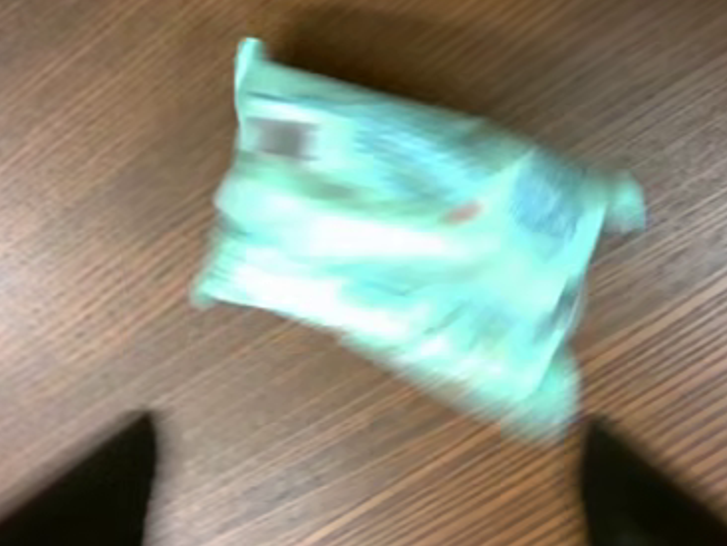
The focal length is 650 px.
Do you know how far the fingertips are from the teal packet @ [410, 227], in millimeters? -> 109 mm
